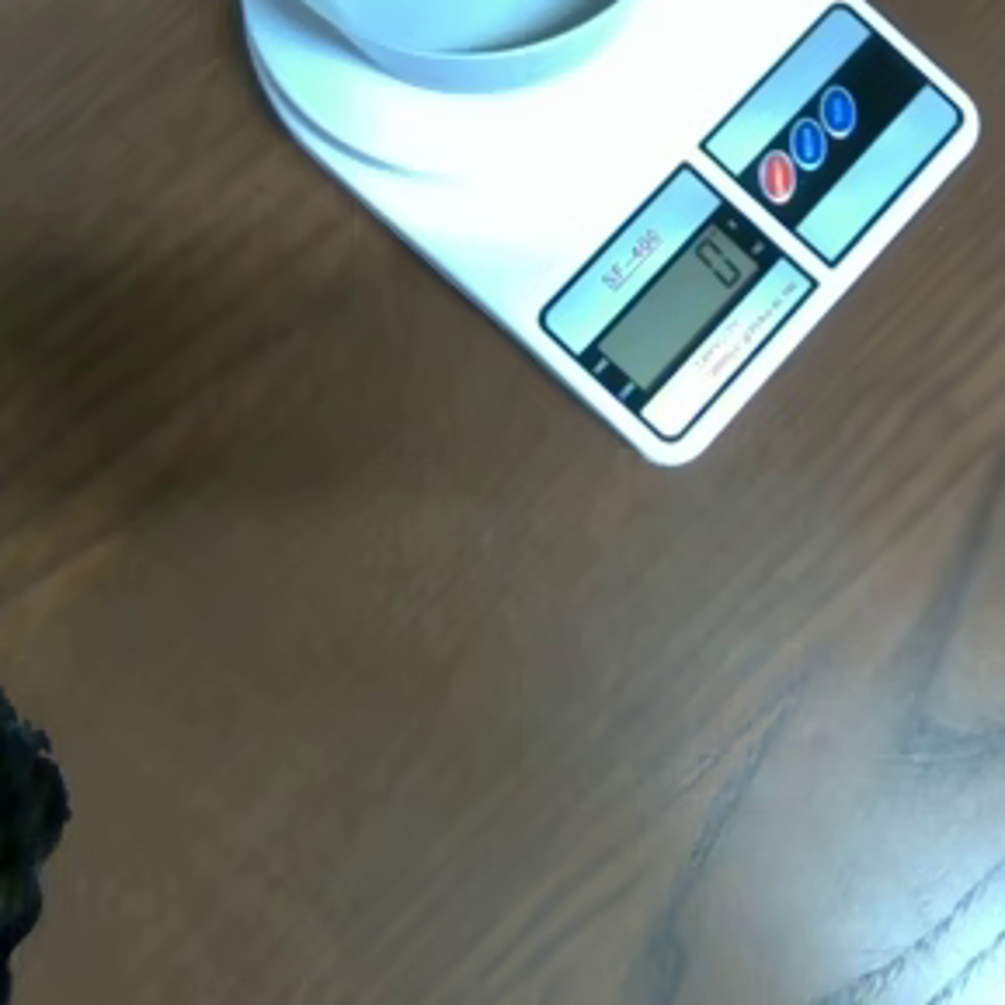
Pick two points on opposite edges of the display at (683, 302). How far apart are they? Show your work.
Actual span ≈ 5.2 cm
Edges: (621, 370), (736, 245)
Apparent span = √((736 - 621)² + (370 - 245)²) = 170 px
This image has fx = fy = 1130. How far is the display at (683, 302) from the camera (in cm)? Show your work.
Depth = focal length × actual span / apparent span = 1130 × 5.2 / 170 = 34.6 cm
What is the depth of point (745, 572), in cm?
33.8
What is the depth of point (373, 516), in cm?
34.2
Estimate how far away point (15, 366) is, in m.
0.353
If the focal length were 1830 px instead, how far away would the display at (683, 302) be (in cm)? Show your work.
Depth = focal length × actual span / apparent span = 1830 × 5.2 / 170 = 56.0 cm
